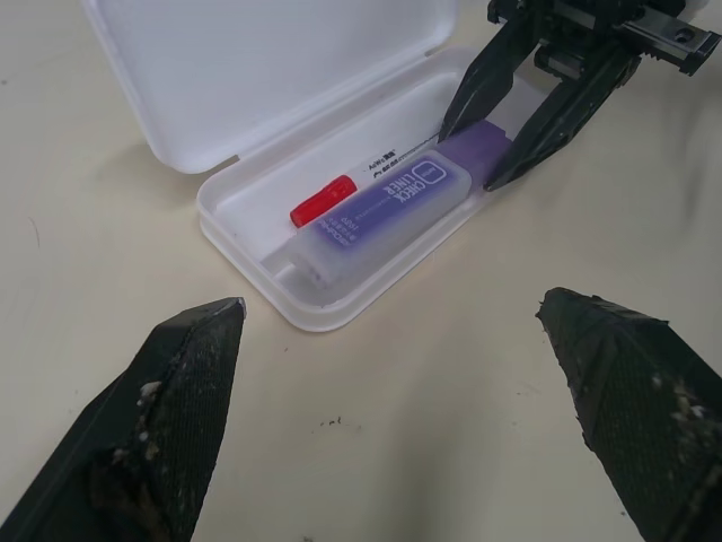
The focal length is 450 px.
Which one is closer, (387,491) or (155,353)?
(155,353)

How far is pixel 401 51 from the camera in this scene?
0.906 feet

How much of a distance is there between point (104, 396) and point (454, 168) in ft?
0.572

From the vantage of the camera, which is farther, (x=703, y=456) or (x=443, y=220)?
(x=443, y=220)

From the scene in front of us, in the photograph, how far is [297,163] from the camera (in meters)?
0.239

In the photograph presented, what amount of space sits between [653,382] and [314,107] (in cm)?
22.6

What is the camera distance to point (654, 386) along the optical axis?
66 millimetres

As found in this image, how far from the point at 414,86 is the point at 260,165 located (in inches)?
4.53

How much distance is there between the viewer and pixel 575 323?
8.9cm

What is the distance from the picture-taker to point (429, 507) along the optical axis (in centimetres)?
15.8

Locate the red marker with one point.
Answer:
(325, 200)

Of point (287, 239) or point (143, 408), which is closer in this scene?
point (143, 408)

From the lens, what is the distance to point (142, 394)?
62 mm

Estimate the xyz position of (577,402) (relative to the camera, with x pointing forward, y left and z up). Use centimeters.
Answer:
(8.9, -4.4, -2.6)

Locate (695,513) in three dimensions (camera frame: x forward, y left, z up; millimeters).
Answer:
(61, -46, -33)

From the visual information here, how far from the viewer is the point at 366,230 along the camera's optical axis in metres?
0.183

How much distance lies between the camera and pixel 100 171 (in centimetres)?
22.9

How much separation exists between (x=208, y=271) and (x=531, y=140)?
15.6 centimetres
